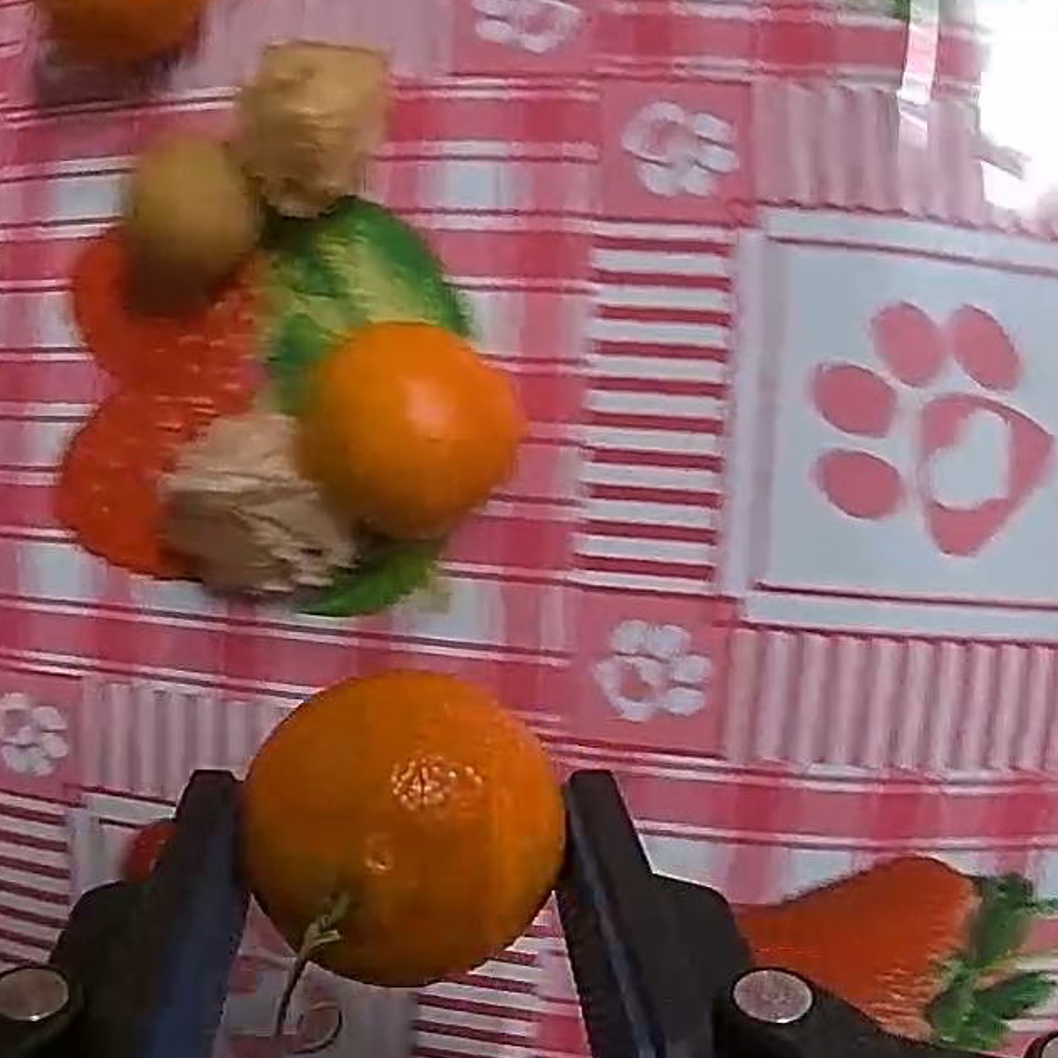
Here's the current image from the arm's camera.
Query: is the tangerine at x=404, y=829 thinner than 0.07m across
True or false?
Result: true
